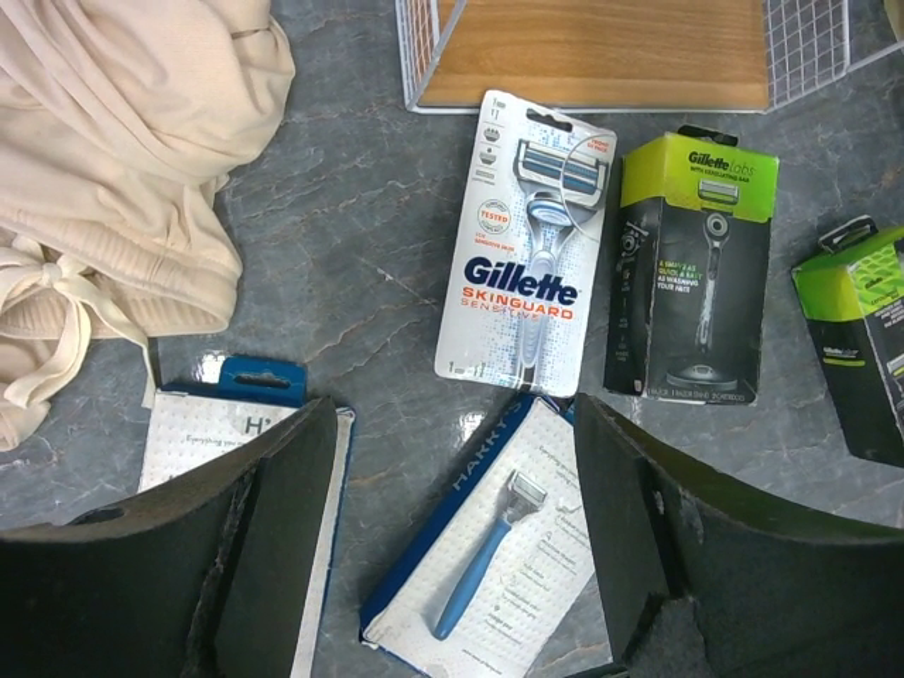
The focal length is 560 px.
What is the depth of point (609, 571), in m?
0.12
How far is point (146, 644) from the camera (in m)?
0.06
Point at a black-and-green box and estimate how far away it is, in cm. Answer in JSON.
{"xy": [698, 194], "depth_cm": 38.3}
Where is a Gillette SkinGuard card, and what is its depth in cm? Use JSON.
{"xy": [516, 310], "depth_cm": 37.9}
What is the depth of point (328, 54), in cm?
36.3
